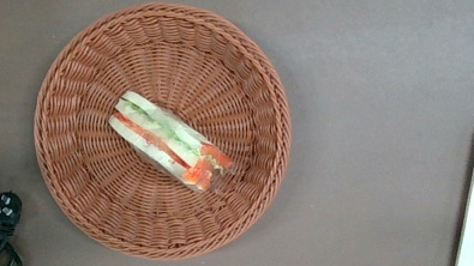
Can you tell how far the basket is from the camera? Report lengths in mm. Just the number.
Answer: 540
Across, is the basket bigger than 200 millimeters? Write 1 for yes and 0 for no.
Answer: 1
